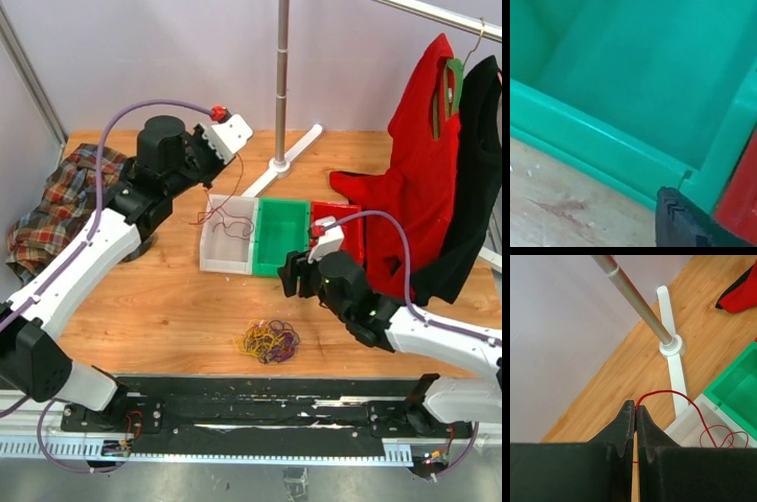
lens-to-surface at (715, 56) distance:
27.9 cm
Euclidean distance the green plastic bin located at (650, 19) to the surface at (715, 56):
3.9 cm
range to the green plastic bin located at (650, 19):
28.9 cm
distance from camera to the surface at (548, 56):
28.3 cm
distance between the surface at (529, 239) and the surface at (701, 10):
14.5 cm
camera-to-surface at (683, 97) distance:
27.4 cm
